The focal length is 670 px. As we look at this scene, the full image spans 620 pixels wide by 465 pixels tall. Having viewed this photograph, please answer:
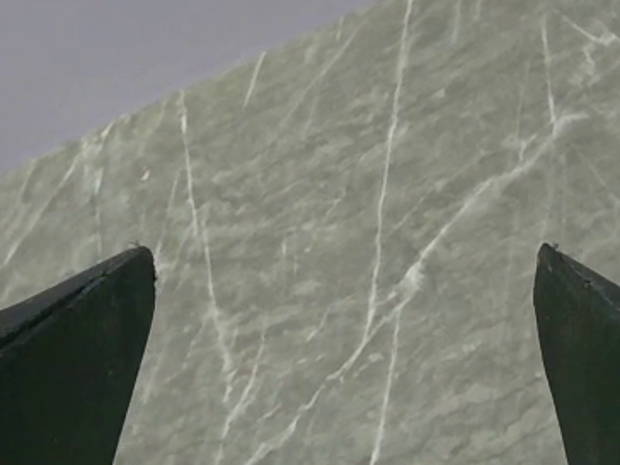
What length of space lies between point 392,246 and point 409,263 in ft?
0.06

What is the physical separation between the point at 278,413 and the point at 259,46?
33.9 cm

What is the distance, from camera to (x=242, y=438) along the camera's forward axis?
0.43 metres

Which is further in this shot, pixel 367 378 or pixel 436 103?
pixel 436 103

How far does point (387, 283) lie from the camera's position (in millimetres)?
429

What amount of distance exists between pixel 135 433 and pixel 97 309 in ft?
1.25

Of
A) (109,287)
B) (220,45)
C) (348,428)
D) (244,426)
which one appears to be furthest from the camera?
(220,45)

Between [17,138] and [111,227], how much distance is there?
193mm

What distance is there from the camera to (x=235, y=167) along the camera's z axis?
1.816ft

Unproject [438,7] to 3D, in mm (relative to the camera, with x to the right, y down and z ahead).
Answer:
(104, -181, 524)

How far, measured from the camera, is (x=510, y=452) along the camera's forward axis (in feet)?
1.13

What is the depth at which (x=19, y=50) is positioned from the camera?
0.61 meters

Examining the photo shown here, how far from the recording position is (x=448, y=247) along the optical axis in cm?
41.8

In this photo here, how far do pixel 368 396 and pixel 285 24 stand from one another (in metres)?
0.35

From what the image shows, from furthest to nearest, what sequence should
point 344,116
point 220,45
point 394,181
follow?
point 220,45 → point 344,116 → point 394,181

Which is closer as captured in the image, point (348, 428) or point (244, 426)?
point (348, 428)

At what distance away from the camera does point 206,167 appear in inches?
22.55

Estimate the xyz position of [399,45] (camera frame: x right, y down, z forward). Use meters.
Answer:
(0.072, -0.150, 0.526)

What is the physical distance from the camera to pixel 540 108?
0.43 meters

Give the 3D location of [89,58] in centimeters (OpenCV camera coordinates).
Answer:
(-20.2, -16.0, 62.1)

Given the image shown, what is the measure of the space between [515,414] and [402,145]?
0.673ft

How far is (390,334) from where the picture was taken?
0.41 metres

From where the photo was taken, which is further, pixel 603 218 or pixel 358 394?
pixel 358 394
